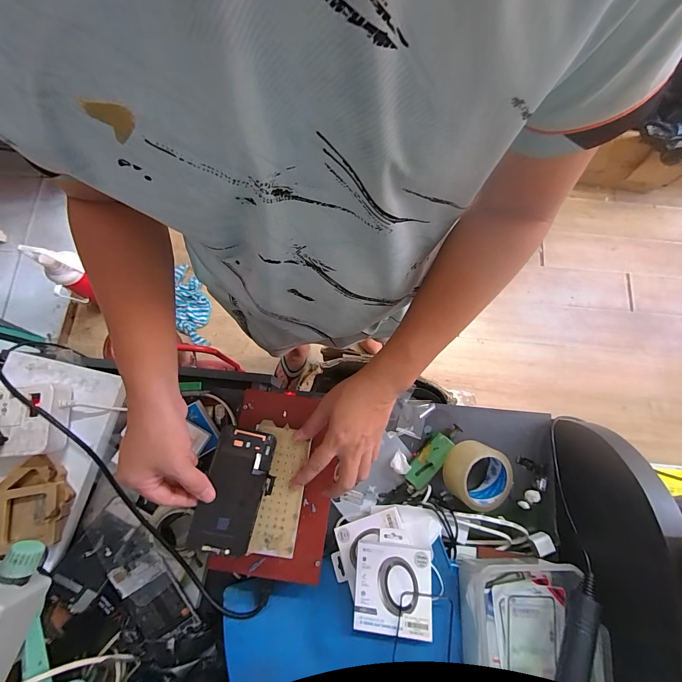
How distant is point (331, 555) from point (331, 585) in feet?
0.134

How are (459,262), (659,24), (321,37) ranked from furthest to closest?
(459,262)
(659,24)
(321,37)

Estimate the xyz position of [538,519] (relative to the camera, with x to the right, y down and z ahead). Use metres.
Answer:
(0.331, 0.299, 0.553)

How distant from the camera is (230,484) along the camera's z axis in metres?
0.410

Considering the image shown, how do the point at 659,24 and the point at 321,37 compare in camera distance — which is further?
the point at 659,24

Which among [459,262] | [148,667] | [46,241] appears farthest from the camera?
[46,241]

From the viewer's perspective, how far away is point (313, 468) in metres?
0.420

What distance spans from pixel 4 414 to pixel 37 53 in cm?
52.6

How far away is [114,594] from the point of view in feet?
1.567

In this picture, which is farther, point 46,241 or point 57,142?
point 46,241

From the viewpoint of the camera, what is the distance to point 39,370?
526 mm

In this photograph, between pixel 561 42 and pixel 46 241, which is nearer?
pixel 561 42

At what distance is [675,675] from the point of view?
1.446 ft

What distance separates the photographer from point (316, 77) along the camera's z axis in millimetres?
165

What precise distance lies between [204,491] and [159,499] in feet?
0.153

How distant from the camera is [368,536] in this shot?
0.507 meters

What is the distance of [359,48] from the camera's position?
0.150 m

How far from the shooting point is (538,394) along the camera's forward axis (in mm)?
1377

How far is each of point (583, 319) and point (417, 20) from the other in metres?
1.689

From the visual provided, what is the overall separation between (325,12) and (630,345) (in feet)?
5.903

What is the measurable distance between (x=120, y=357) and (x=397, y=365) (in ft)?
0.999

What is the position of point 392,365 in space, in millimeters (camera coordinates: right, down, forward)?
(61, 30, 395)

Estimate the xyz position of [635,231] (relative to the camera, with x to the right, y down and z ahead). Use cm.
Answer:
(139.9, -52.2, 156.7)
